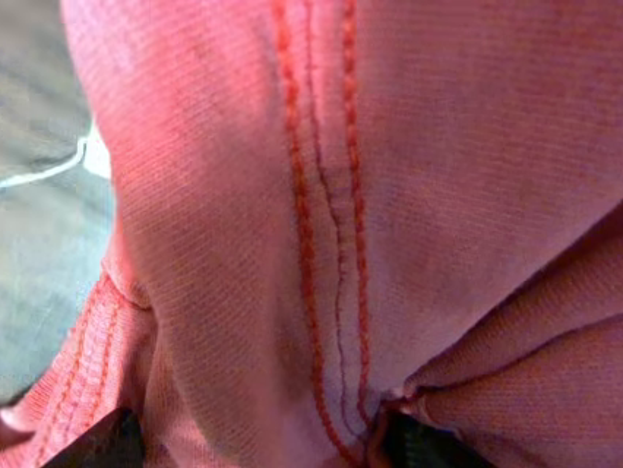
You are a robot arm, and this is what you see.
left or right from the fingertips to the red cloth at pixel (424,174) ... right
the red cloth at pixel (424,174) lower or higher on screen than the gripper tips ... higher
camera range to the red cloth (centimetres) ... 7.2
